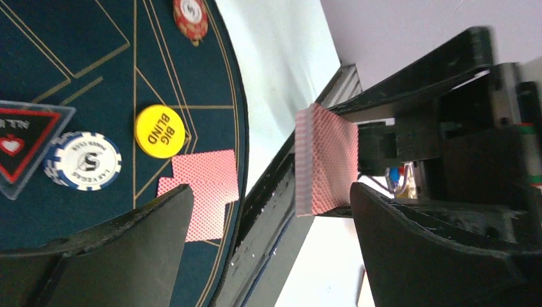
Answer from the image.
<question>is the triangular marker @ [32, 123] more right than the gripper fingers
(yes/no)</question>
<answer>No</answer>
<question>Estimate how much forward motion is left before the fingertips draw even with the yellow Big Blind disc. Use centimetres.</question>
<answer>About 10.2 cm</answer>
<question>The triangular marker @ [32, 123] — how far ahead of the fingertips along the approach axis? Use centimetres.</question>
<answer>About 5.1 cm</answer>
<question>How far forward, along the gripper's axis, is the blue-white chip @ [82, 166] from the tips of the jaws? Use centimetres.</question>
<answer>About 2.9 cm</answer>
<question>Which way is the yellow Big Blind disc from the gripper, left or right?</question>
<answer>Left</answer>
